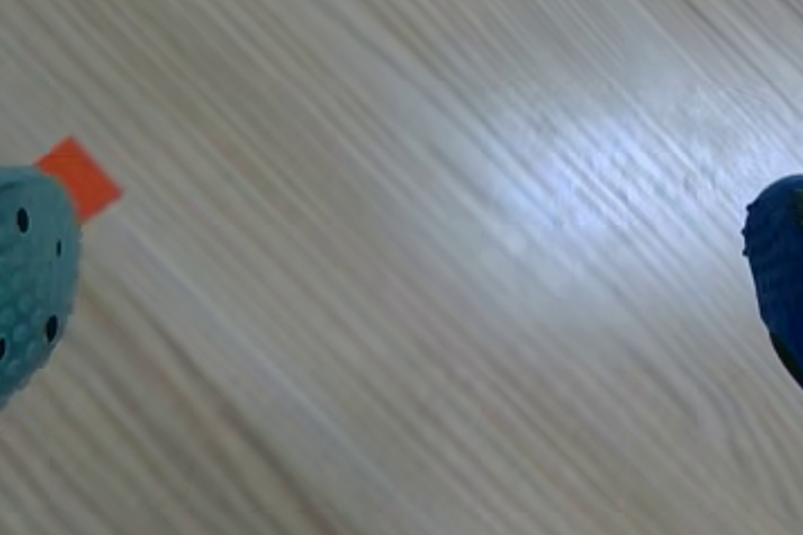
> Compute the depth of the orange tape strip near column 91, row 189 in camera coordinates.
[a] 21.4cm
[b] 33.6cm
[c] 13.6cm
[a]
